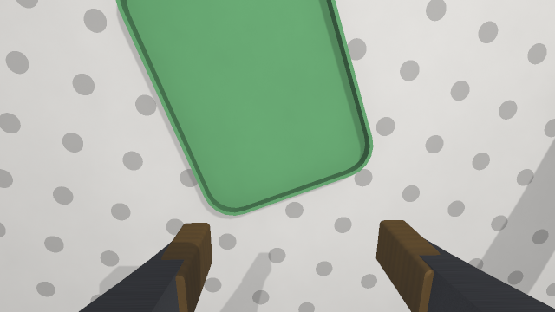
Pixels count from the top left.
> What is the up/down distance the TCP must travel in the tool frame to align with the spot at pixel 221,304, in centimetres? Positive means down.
14.4
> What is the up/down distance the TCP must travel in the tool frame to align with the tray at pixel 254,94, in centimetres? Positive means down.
-6.2
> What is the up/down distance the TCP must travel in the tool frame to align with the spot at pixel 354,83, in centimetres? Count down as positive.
-7.0
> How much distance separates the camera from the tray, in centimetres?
19.9
